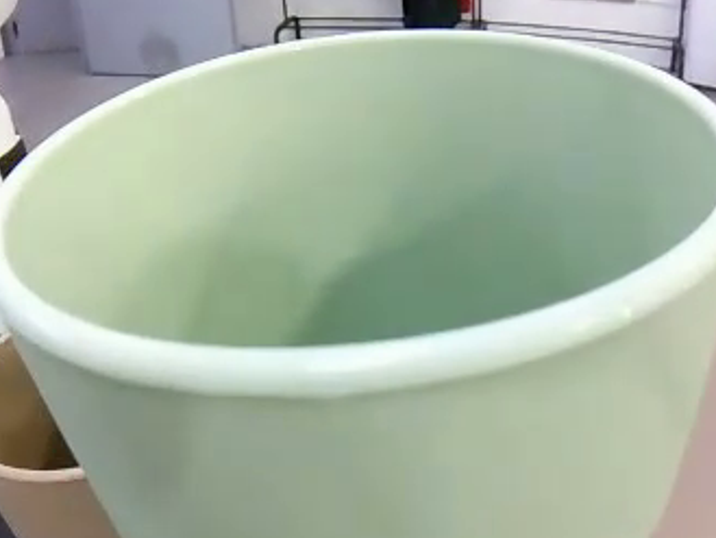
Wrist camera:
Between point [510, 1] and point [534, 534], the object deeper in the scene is point [510, 1].
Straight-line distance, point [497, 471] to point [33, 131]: 371.4 cm.
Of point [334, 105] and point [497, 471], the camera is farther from point [334, 105].
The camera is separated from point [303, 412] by 5.5 cm.
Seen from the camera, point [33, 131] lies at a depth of 339.2 cm.
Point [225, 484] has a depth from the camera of 6.0 cm.
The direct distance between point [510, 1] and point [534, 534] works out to 400.5 cm.
